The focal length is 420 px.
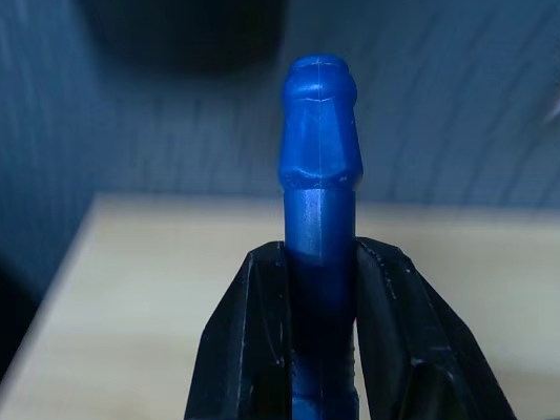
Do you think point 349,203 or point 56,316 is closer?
point 349,203

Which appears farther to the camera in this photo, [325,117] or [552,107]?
[552,107]

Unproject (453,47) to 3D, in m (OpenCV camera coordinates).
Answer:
(0.086, -0.081, 0.206)

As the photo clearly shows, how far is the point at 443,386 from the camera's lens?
6.1 cm

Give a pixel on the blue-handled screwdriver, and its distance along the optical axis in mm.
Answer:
(318,228), 92 mm

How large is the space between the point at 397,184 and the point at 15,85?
264mm

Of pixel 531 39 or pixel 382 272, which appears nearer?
pixel 382 272

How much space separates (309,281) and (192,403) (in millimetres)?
40

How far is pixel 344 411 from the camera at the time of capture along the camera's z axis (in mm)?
97

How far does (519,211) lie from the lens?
11.13 inches

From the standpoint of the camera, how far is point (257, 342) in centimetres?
6.6

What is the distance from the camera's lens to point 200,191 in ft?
1.058

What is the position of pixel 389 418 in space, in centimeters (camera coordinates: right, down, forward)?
(1.8, 3.4, 6.7)

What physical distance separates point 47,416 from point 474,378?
27.7cm

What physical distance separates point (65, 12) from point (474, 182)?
0.264 metres

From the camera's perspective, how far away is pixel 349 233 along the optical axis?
0.094 meters

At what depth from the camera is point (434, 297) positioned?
0.247 feet

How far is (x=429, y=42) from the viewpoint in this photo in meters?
0.206
